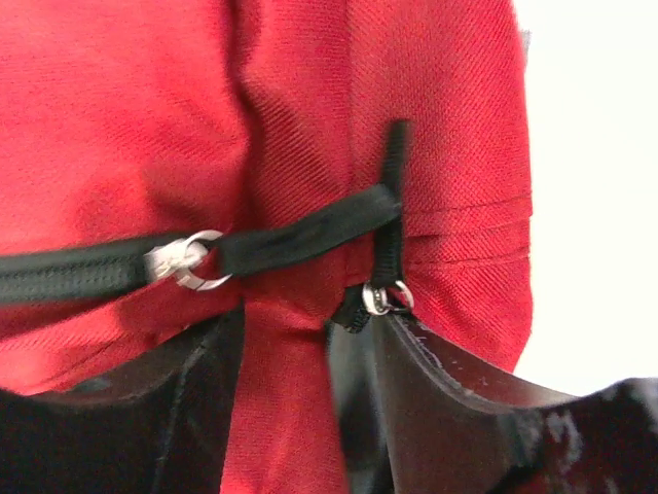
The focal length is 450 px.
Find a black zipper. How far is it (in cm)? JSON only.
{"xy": [99, 272], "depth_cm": 11.2}
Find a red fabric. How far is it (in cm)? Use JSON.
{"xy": [89, 122], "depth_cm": 12.4}
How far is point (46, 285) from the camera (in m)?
0.114
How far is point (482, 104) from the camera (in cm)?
12.7
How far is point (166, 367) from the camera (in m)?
0.085
